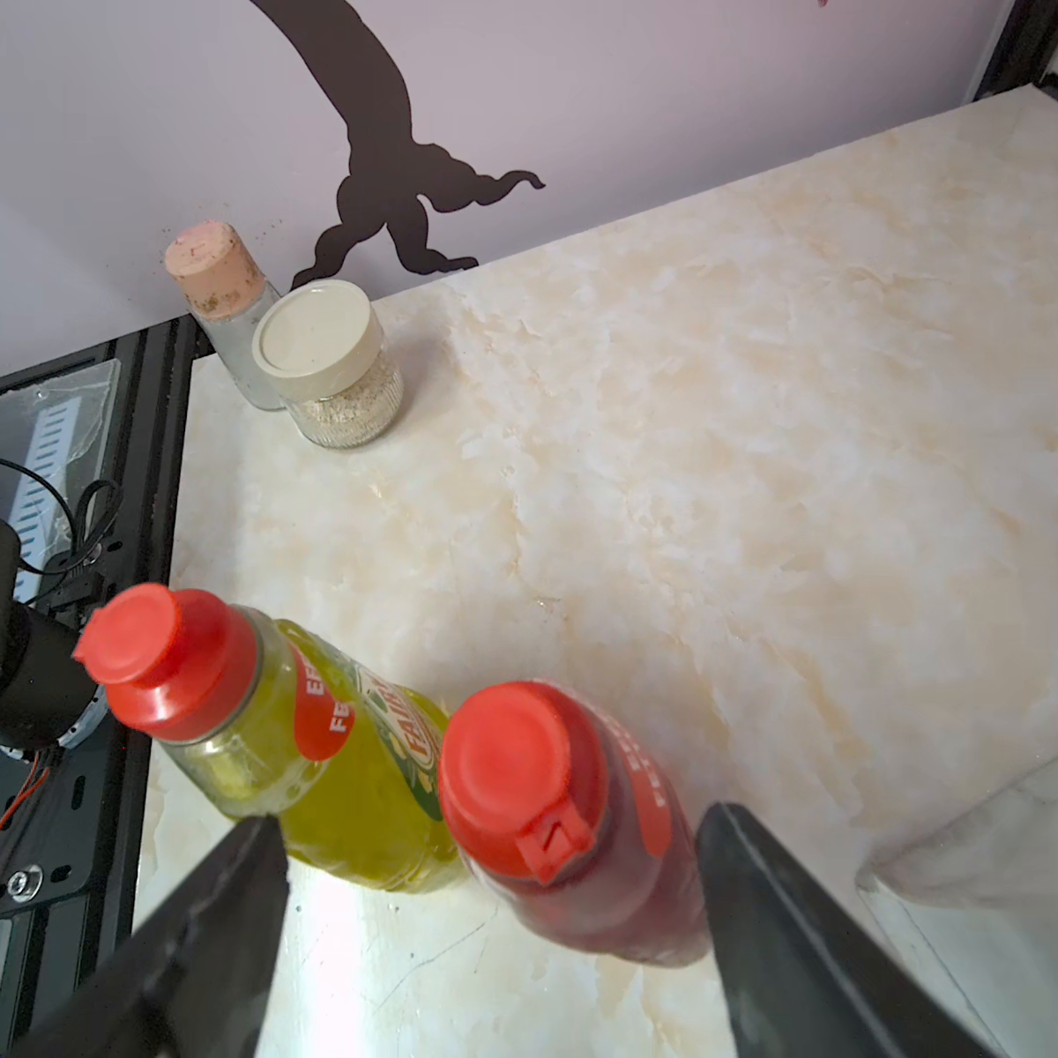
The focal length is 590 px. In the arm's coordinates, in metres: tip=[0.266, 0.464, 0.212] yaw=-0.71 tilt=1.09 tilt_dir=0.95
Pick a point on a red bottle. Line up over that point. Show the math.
Red bottle: at (583, 825)
Spot straight below the gripper: (496, 847)
Error right in the picture: about 0.014 m
Error up in the picture: about 0.002 m
Picture right, in the arm's axes = (cos(yaw), sin(yaw)) = (cos(-0.71), sin(-0.71)) = (0.758, -0.652)
Picture up, in the arm's axes = (-sin(yaw), cos(yaw)) = (0.652, 0.758)
Move = error right * picture right + error up * picture up = 0.014 * (0.758, -0.652) + 0.002 * (0.652, 0.758) = (0.012, -0.008) m
New position = tip + move = (0.266, 0.464) + (0.012, -0.008) = (0.278, 0.456) m
Distance to move = sqrt(0.012^2 + (-0.008)^2) = 0.014 m
Lined up to begin with (within 0.02 m)? 0.014 < 0.02, so yes
